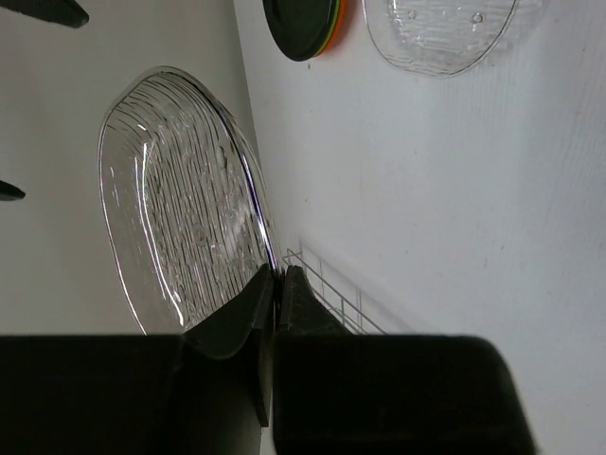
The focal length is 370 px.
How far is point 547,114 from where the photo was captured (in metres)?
0.23

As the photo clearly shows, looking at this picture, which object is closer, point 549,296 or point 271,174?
point 549,296

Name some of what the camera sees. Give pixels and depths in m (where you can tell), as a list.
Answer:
- clear ribbed plate (178,198)
- black plate (301,23): 0.397 m

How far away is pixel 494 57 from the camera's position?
252 mm

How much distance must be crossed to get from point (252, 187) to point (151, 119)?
6.5cm

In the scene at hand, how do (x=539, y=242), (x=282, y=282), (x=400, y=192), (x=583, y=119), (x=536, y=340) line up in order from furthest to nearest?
(x=400, y=192) → (x=536, y=340) → (x=539, y=242) → (x=583, y=119) → (x=282, y=282)

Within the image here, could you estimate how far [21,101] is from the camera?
52.7 cm

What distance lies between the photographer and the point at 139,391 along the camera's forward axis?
31 millimetres

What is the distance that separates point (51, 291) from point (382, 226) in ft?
1.90

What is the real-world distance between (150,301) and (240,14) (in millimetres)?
526

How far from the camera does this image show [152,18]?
1.854 feet

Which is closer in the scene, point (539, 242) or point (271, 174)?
point (539, 242)

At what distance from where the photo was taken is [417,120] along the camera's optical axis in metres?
0.33

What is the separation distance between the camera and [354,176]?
45.2cm

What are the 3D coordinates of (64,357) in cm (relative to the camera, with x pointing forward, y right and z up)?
(3.2, -2.0, -1.1)

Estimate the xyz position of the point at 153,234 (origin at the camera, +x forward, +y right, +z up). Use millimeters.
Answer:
(213, -82, -2)

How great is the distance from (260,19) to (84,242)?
18.28 inches

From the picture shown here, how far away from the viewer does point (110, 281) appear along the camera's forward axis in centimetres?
68.8
